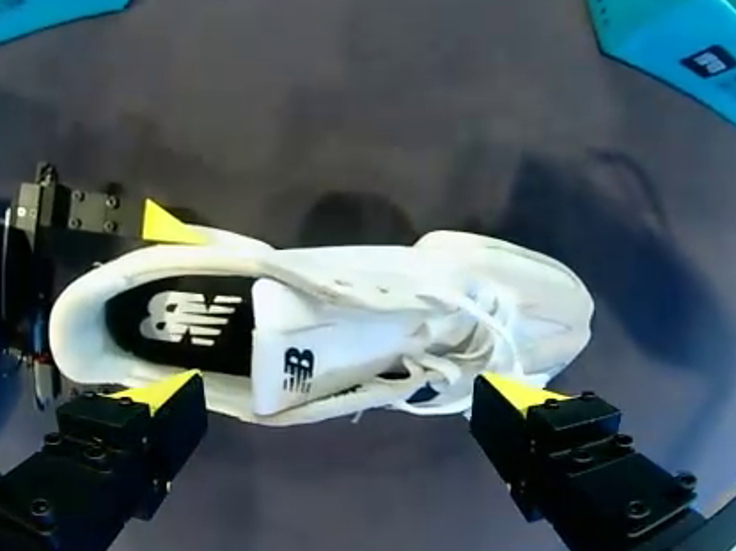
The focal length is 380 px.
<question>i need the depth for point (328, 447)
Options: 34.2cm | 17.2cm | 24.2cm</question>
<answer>24.2cm</answer>
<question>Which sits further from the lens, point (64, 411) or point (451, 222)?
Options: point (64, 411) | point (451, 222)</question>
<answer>point (451, 222)</answer>
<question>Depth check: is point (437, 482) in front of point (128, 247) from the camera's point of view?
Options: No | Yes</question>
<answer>No</answer>
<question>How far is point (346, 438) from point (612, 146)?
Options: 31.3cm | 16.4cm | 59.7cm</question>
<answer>31.3cm</answer>
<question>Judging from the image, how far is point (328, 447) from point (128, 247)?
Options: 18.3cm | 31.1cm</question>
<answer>18.3cm</answer>
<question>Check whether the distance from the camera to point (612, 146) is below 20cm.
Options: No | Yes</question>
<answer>No</answer>
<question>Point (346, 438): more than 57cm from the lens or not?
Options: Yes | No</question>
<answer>No</answer>
